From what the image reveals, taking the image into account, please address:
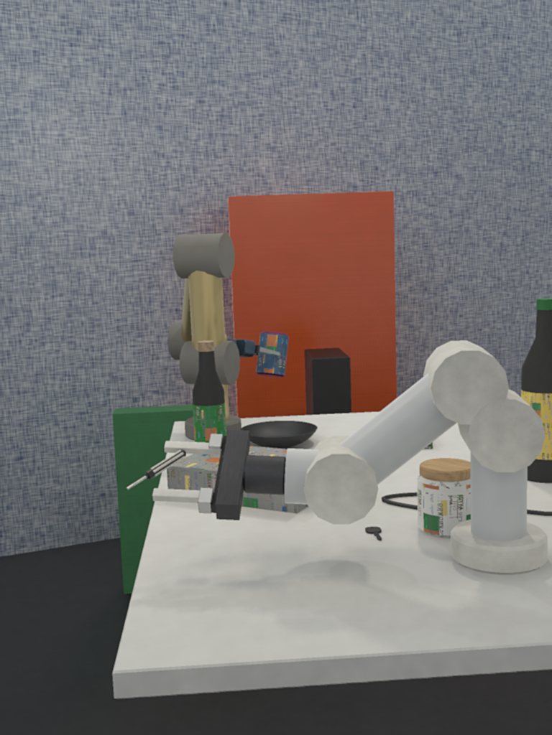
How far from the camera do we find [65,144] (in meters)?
3.607

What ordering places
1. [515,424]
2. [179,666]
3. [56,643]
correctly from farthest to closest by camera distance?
[56,643] > [515,424] > [179,666]

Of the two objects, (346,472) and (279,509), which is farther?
(279,509)

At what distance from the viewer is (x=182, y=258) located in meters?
1.754

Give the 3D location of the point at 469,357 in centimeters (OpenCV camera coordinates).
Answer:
(22.8, -1.1, 100.9)

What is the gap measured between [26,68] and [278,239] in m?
1.244

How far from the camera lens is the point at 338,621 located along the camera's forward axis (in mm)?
927

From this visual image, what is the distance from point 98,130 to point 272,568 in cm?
295.8

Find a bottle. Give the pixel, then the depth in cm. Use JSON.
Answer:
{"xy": [208, 396], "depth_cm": 156.9}

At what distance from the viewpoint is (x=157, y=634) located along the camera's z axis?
0.913 meters

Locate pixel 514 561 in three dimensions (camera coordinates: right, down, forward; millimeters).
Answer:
(287, 234, 1032)

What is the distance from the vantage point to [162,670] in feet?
2.753

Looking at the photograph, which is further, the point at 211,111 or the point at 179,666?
the point at 211,111

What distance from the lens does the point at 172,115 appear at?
3.758 m

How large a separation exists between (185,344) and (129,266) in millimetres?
2046

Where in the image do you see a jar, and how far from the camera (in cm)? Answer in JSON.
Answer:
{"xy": [443, 495], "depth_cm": 115.6}

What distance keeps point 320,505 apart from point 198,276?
82.2 cm

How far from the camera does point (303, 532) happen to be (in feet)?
3.987

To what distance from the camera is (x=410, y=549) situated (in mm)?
1133
